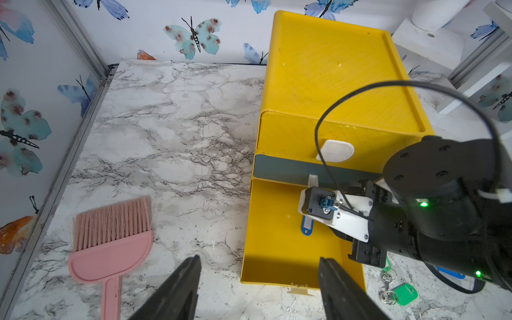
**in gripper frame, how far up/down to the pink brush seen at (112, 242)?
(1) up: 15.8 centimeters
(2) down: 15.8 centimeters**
2

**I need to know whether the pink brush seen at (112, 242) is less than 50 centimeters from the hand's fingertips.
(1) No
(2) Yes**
2

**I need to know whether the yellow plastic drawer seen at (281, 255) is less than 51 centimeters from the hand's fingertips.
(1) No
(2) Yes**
2

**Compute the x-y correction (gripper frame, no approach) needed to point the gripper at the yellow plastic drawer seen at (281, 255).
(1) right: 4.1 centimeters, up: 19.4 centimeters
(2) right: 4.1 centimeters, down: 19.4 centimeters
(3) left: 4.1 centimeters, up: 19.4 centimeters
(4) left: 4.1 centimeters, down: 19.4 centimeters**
2

